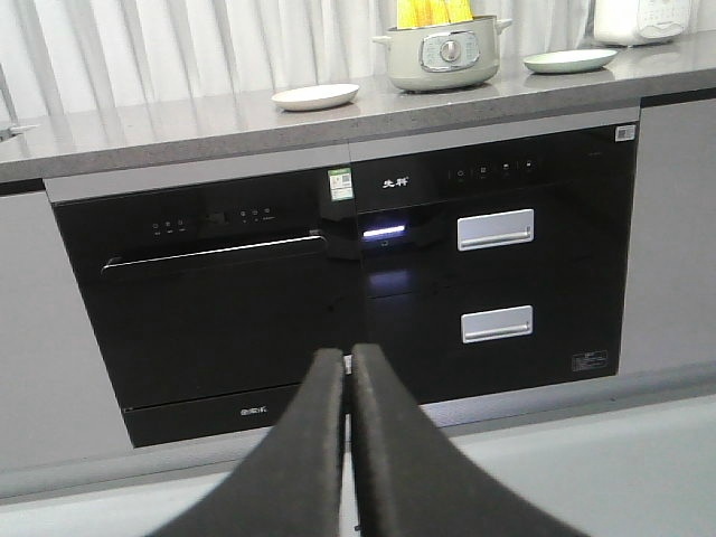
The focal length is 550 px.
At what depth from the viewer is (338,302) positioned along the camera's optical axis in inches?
48.35

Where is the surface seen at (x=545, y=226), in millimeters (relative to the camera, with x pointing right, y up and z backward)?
(426, 43, -1201)

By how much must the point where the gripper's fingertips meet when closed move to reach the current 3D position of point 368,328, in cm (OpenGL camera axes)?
(5.2, -15.4, -114.2)

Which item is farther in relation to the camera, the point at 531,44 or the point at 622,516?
the point at 531,44

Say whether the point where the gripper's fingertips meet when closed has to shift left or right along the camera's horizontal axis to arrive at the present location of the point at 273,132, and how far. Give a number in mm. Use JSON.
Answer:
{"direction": "left", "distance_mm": 136}

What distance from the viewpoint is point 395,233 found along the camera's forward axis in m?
1.175

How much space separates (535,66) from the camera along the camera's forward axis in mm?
1244

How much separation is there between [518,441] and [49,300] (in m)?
1.100

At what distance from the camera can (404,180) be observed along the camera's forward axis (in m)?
1.132

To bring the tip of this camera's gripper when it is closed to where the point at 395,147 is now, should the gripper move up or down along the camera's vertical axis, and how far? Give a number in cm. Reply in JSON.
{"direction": "up", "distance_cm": 22.6}

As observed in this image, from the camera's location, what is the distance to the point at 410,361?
1.312 meters

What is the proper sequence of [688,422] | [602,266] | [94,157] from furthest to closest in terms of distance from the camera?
[688,422]
[602,266]
[94,157]

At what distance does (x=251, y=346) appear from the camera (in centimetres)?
124.7

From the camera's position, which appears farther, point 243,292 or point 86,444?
point 86,444

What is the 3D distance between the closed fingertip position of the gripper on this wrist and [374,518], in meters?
0.044

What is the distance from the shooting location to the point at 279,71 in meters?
1.643

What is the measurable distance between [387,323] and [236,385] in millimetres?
372

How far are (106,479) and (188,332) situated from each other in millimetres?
470

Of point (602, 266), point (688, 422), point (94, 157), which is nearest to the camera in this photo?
point (94, 157)

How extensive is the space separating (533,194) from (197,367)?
816 mm

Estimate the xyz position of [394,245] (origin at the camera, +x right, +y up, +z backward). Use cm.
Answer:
(10.4, 0.2, -118.7)

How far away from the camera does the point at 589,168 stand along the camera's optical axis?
1155 mm

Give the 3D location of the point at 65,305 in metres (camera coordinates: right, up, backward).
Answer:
(-0.574, -0.121, -1.160)

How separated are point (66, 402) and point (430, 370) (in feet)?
2.694

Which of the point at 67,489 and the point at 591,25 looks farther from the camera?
the point at 591,25

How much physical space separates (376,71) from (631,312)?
0.946 meters

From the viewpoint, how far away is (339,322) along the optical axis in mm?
1249
